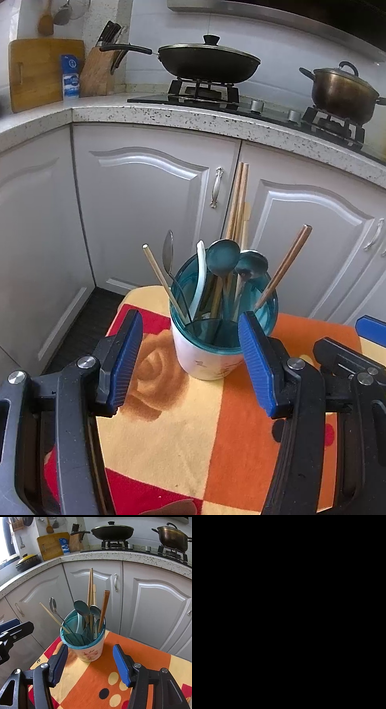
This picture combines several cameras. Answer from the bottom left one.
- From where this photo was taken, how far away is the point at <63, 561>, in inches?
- About 23.3 in.
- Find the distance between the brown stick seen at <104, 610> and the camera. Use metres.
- The brown stick seen at <104, 610> sits about 0.198 m away.
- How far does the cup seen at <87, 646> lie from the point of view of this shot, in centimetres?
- Somewhere near 20.6 cm.
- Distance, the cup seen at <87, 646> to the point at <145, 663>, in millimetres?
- Somewhere around 204 mm.
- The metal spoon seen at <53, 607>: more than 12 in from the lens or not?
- no
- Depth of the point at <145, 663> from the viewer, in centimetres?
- I'd estimate 25.5 cm.
